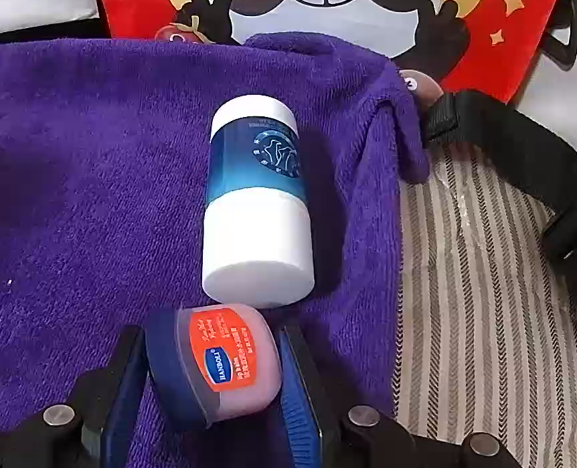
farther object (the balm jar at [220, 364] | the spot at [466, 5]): spot at [466, 5]
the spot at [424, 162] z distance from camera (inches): 7.1
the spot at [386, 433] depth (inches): 2.9
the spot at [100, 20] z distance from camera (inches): 7.3
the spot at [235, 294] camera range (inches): 5.1
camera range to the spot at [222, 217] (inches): 5.0
